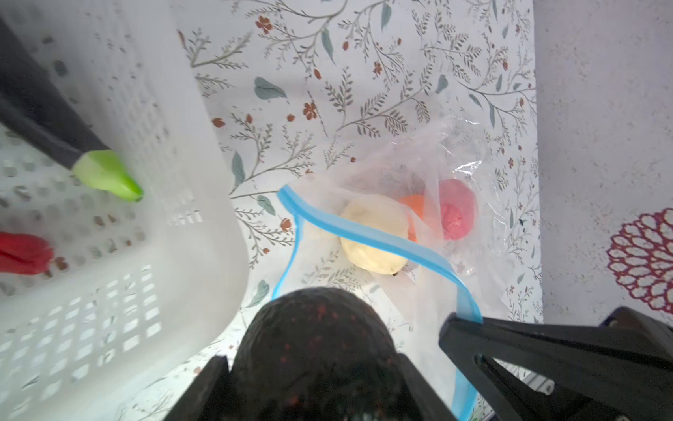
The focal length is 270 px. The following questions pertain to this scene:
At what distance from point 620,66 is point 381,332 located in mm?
671

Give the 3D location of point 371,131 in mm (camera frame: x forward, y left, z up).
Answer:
(317, -38, 85)

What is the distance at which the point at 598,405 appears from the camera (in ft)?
0.399

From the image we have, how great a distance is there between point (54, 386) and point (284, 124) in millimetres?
225

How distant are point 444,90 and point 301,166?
252mm

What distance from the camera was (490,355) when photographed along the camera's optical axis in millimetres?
129

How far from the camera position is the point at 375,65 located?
319 mm

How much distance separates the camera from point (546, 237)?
2.012 ft

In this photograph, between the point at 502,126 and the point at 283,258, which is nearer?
the point at 283,258

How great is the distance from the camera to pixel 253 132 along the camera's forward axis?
0.236m

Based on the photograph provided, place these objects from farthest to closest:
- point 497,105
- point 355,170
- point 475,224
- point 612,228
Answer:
point 612,228 → point 497,105 → point 475,224 → point 355,170

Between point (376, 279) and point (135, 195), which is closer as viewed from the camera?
point (135, 195)

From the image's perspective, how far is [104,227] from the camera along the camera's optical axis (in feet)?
0.566

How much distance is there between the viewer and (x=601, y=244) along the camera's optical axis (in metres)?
0.554

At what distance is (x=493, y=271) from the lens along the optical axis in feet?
1.564

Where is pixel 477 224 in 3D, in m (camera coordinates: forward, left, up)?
(0.447, -0.219, -0.022)

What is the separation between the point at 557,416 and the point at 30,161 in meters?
0.326

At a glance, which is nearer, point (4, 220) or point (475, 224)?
point (4, 220)

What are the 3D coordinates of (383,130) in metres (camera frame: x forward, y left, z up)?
(0.327, -0.053, 0.089)

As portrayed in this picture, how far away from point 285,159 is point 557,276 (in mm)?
650

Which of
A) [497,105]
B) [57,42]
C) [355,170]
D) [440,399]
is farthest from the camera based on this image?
[497,105]

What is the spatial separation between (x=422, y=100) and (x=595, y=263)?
487mm

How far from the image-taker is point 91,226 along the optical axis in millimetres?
168
